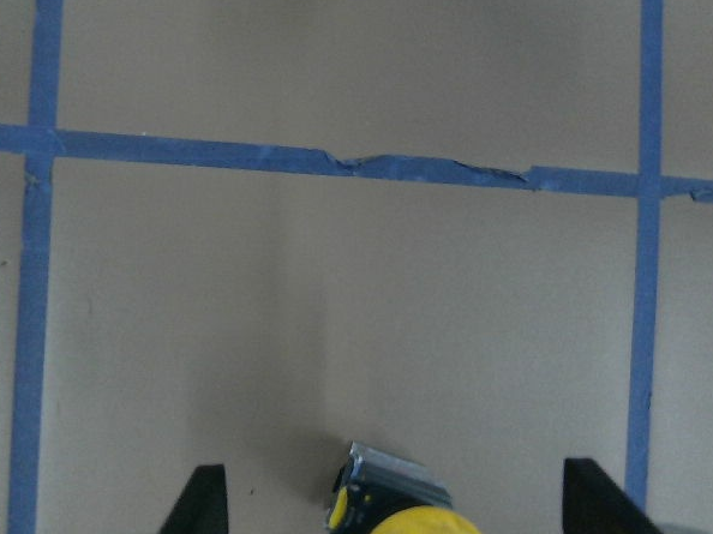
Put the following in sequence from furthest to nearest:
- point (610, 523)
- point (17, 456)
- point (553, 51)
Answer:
point (553, 51)
point (17, 456)
point (610, 523)

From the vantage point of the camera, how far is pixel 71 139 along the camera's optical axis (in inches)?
8.42

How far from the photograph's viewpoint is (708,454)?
0.24 meters

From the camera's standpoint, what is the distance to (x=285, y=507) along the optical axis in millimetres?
223

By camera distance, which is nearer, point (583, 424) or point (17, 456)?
point (17, 456)

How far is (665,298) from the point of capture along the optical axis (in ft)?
0.79

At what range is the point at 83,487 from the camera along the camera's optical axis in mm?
215

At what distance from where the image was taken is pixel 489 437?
0.759ft

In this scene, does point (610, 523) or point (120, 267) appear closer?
point (610, 523)

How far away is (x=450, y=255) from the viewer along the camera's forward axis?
0.753 feet

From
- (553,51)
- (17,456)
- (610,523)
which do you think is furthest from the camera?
(553,51)

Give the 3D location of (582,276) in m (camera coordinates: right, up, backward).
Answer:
(0.095, -0.004, -0.235)

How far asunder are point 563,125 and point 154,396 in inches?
7.86

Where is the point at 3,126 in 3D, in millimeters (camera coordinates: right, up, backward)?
(-135, 54, -211)

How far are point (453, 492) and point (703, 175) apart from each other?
172mm

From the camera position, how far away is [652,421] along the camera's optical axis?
0.784ft

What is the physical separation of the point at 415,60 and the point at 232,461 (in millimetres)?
178

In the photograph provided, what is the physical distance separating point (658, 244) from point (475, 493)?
0.428 ft

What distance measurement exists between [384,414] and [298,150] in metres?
0.11

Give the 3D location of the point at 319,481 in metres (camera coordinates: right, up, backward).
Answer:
(-0.015, -0.087, -0.224)

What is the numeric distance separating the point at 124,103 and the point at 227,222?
0.198 ft

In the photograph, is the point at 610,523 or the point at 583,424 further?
the point at 583,424

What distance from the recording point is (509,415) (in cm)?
23.2
